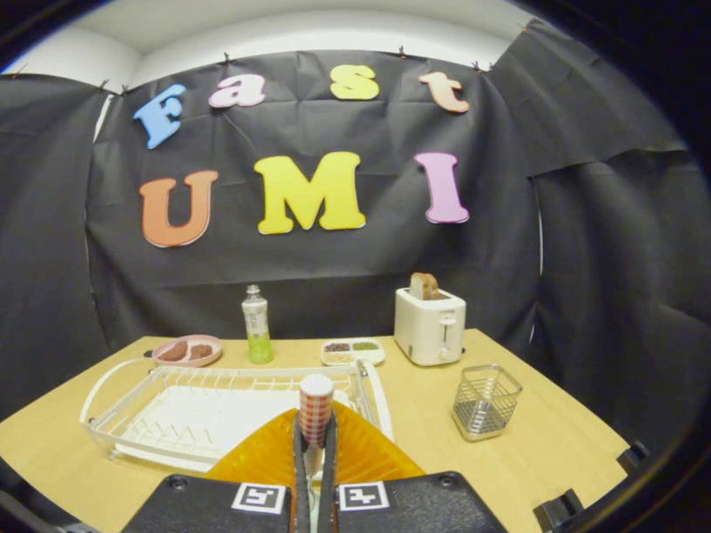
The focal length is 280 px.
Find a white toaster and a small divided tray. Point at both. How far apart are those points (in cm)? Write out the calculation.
White toaster: pixel (429, 326), depth ≈ 57.6 cm
Small divided tray: pixel (353, 351), depth ≈ 70.2 cm
Gap across the image ≈ 17.4 cm
Depth gap = 70.2 − 57.6 = 12.6 cm
Distance = √(gap across the image² + depth gap²) = √(17.4² + 12.6²) = 21.5 cm
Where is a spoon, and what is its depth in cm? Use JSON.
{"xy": [315, 412], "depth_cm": 10.4}
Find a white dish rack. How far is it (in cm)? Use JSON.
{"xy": [167, 412], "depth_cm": 40.5}
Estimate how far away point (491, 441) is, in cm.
30.0
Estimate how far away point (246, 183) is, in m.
0.84
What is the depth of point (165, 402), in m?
0.44
